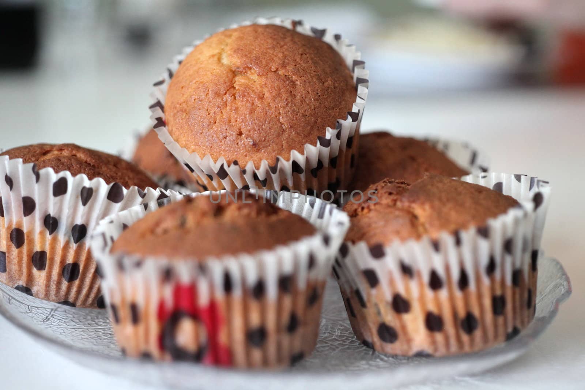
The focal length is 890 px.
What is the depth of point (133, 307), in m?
0.248
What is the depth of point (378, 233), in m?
0.271
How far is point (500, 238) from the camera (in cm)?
26.2
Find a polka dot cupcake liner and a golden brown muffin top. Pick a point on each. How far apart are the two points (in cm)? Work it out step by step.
Polka dot cupcake liner: pixel (222, 295), depth ≈ 24.2 cm
Golden brown muffin top: pixel (212, 228), depth ≈ 25.4 cm
Gap in the image plane ≈ 1.8 cm
Depth gap = 25.4 - 24.2 = 1.2 cm
Distance = √(gap in the image plane² + depth gap²) = √(1.8² + 1.2²) = 2.2 cm
